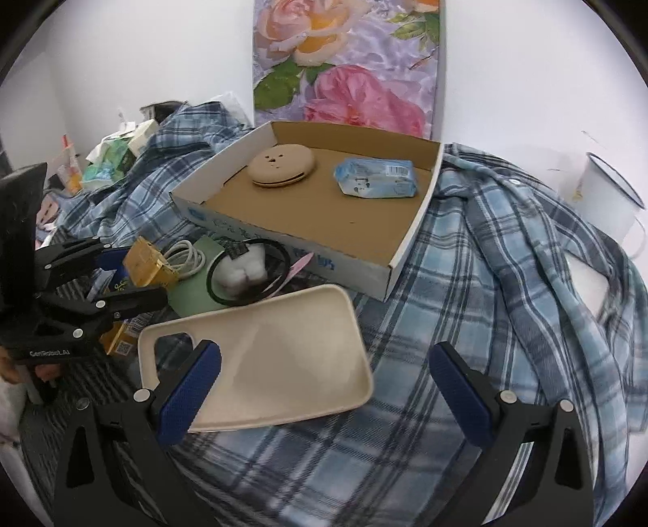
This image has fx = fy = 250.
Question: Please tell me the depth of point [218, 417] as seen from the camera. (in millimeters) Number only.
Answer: 120

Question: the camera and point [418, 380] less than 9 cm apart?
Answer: nope

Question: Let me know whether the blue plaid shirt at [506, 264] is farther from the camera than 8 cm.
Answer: yep

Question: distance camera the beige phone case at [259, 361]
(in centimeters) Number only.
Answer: 13.5

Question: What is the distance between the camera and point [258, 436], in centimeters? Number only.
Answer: 11.7

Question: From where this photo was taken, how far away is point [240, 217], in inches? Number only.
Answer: 9.5

